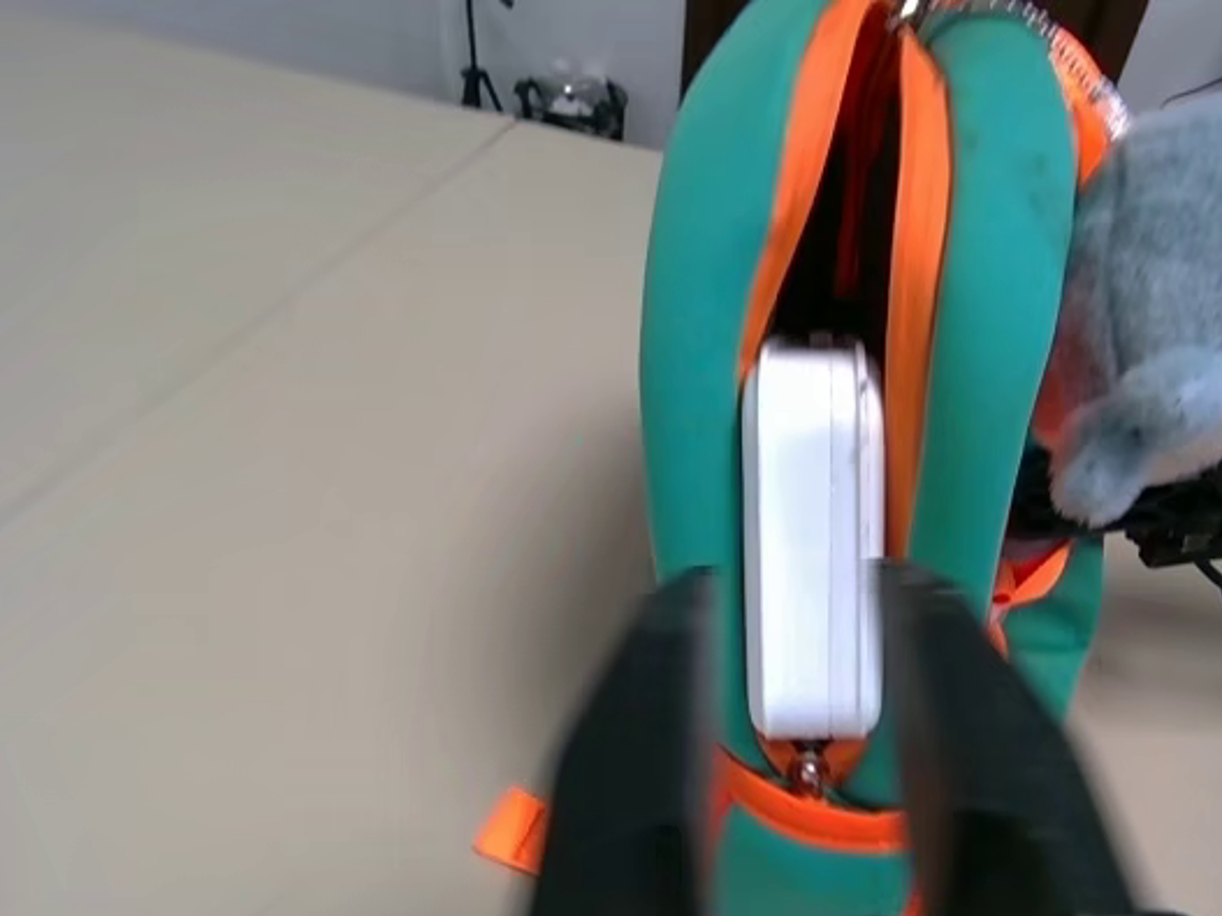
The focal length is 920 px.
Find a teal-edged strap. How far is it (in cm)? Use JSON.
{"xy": [1012, 121], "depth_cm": 18.2}
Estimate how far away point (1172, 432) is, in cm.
17.0
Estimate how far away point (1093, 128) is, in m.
0.202
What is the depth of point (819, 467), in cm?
18.8
